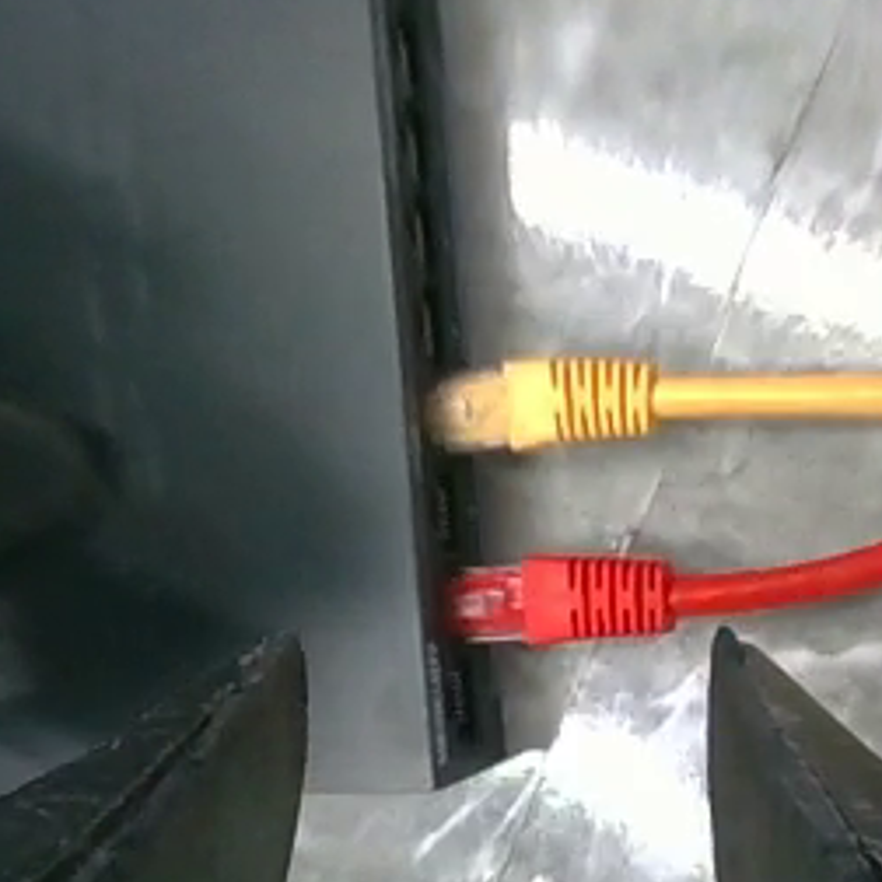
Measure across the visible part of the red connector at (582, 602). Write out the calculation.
Physical size ≈ 3.3 cm
Endpoints: (449, 602), (670, 602)
Size in the image = 670 - 449 = 221 px
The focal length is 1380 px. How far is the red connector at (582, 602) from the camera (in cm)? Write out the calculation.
Distance from the camera = focal length × physical size / size in the image = 1380 × 3.3 / 221 = 20.6 cm
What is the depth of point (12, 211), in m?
0.231
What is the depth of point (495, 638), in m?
0.209
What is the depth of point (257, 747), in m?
0.128
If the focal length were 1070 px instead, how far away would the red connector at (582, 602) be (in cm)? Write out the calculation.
Distance from the camera = focal length × physical size / size in the image = 1070 × 3.3 / 221 = 16.0 cm
